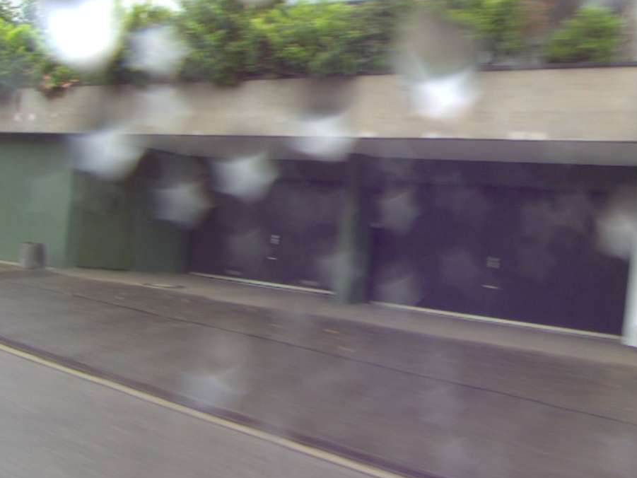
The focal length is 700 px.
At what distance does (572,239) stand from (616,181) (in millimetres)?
1122

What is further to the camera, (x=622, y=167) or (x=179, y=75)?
(x=179, y=75)

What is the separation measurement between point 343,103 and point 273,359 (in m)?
4.22

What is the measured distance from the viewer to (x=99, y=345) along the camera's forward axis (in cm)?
777

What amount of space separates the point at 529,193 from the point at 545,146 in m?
2.14

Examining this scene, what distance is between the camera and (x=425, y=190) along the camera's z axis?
39.2 ft

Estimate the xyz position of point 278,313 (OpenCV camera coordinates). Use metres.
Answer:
(-0.57, 1.07, 10.56)

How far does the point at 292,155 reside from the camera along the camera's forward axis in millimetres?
13111

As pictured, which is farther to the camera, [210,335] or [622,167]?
[622,167]

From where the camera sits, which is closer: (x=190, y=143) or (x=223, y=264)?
(x=190, y=143)

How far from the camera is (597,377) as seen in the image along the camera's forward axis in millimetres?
7170

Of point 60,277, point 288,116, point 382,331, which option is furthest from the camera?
point 60,277

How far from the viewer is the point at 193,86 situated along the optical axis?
11.9 m

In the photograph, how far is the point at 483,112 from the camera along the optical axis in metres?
8.77

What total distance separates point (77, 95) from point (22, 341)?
6982 millimetres

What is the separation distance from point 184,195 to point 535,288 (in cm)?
818

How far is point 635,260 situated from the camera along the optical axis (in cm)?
980

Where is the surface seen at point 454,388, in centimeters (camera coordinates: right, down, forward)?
(127, 134, 638)

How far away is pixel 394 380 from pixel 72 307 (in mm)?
5229

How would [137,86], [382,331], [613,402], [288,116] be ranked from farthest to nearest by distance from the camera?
[137,86], [288,116], [382,331], [613,402]

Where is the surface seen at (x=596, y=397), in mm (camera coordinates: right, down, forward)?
(2611, 1436, 6230)

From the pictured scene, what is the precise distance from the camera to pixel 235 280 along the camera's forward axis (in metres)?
15.0

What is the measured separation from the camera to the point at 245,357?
7455 mm
